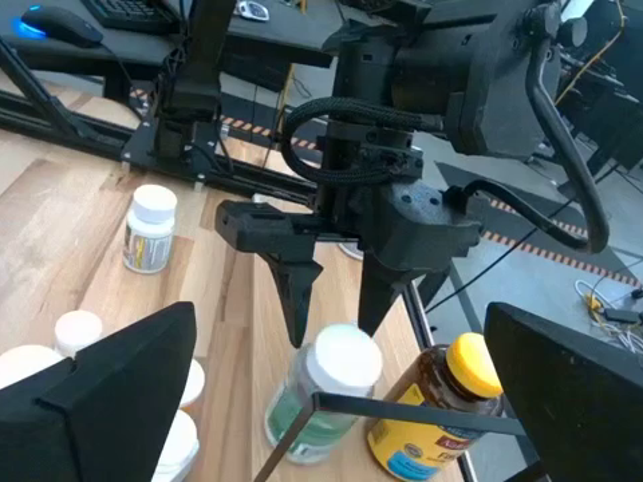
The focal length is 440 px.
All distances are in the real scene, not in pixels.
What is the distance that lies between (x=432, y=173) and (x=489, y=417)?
3.155 m

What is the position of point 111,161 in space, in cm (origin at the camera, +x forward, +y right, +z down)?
(62.7, -30.7, -11.7)

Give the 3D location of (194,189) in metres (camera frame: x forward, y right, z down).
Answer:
(0.650, -0.191, -0.078)

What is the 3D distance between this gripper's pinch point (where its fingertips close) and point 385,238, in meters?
0.151

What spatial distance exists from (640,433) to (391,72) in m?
0.228

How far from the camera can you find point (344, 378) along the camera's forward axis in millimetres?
288

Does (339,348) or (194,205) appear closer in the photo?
(339,348)

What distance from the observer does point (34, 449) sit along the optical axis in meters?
0.051

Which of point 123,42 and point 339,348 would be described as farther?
point 123,42

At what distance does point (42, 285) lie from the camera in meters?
0.431

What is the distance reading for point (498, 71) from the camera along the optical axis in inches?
7.87

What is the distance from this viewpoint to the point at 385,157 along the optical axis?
0.268 metres

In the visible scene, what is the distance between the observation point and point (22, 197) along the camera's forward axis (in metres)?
0.510

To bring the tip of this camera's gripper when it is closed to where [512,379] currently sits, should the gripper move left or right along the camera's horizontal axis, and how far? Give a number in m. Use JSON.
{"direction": "right", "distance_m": 0.036}

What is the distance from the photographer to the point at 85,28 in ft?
2.399

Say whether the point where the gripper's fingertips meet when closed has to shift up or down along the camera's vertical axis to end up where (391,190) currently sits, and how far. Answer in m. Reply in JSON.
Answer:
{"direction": "up", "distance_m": 0.049}

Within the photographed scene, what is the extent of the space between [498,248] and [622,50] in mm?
2275

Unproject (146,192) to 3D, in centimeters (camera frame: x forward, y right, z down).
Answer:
(45.7, -18.6, -5.2)

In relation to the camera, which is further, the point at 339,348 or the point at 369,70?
the point at 339,348

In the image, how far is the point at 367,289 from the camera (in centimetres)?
34.2

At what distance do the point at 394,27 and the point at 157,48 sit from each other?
71.7 centimetres

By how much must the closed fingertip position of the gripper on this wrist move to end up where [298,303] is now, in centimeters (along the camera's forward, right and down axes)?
(18.1, -2.2, 2.2)

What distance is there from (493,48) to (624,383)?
171 mm

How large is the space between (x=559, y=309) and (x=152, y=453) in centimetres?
281.5

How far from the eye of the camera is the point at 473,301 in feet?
7.390

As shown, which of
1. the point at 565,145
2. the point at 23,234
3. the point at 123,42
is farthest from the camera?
the point at 123,42

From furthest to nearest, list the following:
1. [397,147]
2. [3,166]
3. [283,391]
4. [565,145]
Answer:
[3,166] > [283,391] > [397,147] > [565,145]
